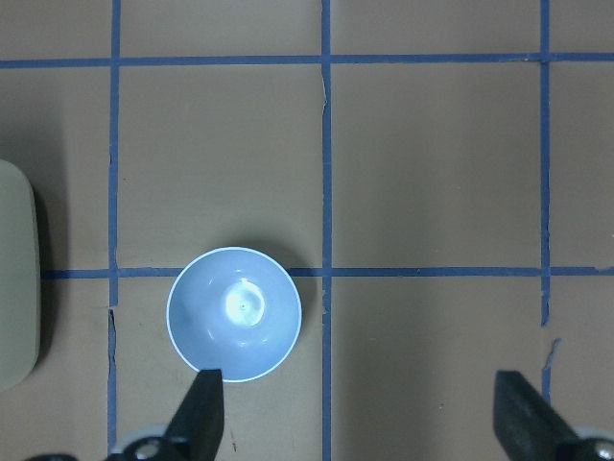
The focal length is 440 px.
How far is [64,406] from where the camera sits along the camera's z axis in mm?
510

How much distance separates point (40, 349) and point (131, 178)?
0.223 m

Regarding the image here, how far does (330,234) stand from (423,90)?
19.2 centimetres

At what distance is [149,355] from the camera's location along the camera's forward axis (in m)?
0.509

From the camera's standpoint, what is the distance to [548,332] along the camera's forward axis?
1.603 ft

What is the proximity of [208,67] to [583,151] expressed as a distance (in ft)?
1.408

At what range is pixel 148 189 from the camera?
0.509 meters

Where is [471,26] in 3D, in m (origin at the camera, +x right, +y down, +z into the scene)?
(0.181, -0.230, 0.496)

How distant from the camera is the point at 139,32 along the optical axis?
51.0cm

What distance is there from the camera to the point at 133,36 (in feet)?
1.673

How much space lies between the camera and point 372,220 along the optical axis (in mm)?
499

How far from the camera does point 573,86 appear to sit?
0.491 metres

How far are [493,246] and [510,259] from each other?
2.4 cm

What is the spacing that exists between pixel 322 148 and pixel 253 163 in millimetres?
80

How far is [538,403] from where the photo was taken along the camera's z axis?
0.122m

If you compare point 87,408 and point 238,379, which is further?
point 87,408

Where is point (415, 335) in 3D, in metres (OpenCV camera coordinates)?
(0.118, 0.115, 0.496)

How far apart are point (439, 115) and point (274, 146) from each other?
7.39 inches

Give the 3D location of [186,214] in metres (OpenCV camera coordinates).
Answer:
(-0.140, -0.020, 0.508)

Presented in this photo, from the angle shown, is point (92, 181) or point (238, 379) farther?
point (92, 181)
